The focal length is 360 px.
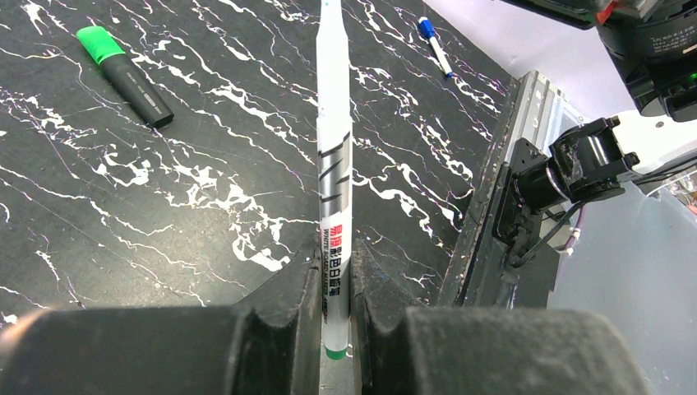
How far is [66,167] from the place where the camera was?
11.34 inches

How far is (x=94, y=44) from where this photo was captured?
31.9 cm

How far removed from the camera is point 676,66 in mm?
197

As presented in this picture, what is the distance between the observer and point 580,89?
649mm

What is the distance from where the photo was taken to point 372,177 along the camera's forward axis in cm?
41.6

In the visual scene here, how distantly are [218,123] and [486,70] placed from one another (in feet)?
1.546

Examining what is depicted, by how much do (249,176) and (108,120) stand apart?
0.133m

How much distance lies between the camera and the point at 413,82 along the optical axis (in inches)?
20.20

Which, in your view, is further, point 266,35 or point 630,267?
point 630,267

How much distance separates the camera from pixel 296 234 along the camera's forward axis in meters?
0.350

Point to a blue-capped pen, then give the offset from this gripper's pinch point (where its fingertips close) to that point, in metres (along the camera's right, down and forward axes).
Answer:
(433, 45), offset (0.147, -0.263, 0.411)

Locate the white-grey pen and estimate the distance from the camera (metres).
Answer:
[334,164], 0.099 metres

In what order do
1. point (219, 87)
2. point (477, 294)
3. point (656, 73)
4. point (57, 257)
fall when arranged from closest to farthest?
point (656, 73), point (57, 257), point (219, 87), point (477, 294)

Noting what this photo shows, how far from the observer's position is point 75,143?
297 mm

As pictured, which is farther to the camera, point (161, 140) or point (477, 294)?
point (477, 294)

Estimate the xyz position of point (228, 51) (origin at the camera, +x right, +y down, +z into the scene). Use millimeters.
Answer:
(-127, -168, 398)

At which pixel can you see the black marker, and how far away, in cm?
(124, 76), 32.1 cm

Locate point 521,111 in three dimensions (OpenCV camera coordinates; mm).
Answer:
(304, -151, 599)

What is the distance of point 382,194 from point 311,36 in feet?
0.750

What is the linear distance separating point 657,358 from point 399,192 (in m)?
0.472
